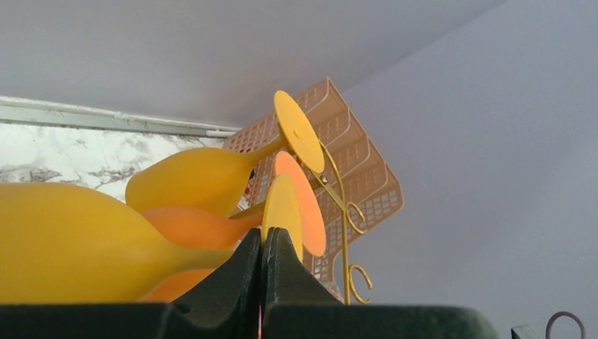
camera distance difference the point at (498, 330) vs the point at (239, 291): 0.840 meters.
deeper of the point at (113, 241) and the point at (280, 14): The point at (280, 14).
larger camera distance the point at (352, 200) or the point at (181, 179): The point at (352, 200).
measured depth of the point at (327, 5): 0.592 meters.
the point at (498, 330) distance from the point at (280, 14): 0.881 meters.
